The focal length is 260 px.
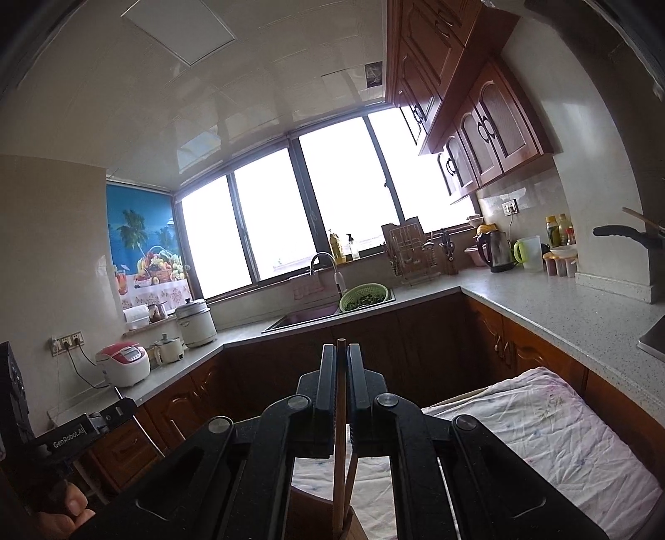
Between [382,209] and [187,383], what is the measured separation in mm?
1807

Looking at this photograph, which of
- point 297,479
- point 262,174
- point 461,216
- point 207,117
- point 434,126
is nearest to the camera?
point 297,479

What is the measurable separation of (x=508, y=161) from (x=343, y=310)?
1.191 metres

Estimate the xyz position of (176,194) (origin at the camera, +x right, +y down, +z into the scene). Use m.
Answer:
(-1.694, -0.947, 2.168)

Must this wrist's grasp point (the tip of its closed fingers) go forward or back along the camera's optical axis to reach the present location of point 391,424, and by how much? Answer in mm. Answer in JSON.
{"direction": "back", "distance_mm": 59}

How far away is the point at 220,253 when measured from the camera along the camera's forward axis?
223.5 centimetres

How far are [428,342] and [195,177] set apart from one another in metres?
2.502

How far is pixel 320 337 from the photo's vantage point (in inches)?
53.40

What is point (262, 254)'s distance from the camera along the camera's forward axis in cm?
218.2

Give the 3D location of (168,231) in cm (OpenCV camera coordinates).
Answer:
(-162.6, -51.1, 203.1)

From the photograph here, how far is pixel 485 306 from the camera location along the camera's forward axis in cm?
91.2

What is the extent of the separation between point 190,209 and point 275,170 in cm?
99.4

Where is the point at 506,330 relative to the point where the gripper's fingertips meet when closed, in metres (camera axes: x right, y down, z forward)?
(0.582, 0.120, 0.610)

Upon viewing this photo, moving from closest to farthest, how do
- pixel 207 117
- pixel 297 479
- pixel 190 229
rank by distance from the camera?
1. pixel 297 479
2. pixel 207 117
3. pixel 190 229

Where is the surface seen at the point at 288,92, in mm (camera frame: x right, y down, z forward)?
(-338, -1311, 1351)

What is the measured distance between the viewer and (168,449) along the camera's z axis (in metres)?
0.796

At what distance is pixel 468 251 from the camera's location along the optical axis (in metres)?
1.556

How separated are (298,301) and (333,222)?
694 millimetres

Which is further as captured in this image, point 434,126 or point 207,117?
point 207,117

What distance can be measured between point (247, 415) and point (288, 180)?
1.872 meters

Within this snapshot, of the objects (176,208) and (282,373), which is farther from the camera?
(176,208)

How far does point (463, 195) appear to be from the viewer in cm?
141.4

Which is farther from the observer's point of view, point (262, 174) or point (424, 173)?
point (262, 174)

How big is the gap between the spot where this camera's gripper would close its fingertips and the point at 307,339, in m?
1.278

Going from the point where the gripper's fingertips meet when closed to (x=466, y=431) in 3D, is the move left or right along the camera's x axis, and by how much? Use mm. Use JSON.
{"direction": "right", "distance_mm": 36}

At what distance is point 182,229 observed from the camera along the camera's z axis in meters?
2.204

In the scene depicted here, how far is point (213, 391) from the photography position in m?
1.256
